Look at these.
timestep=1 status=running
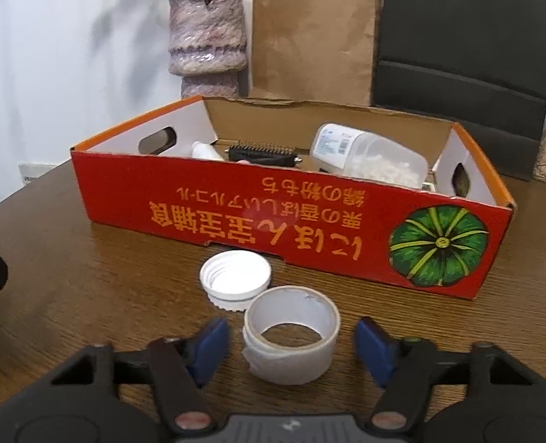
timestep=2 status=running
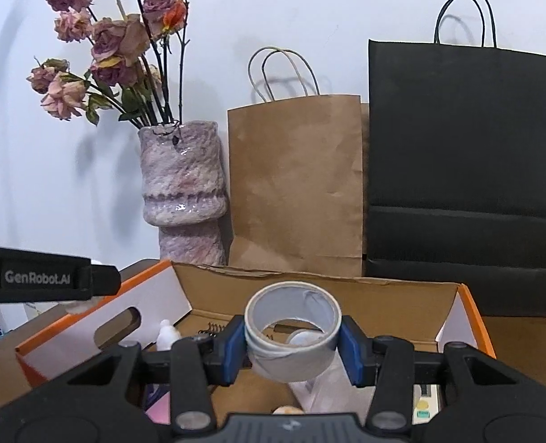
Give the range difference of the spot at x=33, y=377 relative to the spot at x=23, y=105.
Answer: -0.569 metres.
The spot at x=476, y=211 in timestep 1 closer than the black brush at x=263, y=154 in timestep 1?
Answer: Yes.
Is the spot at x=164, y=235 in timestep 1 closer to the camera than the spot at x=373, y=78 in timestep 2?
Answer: Yes.
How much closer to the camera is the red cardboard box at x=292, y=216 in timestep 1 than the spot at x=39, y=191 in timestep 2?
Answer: 0.582 metres.
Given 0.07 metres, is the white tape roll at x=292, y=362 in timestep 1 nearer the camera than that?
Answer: No.
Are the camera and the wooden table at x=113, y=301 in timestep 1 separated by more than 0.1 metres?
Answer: Yes.
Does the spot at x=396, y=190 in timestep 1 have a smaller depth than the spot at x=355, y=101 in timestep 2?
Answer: Yes.
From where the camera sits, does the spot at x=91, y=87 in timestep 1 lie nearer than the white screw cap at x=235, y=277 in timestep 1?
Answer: No.
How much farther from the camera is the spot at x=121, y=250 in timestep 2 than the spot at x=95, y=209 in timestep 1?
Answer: 0.428 metres.
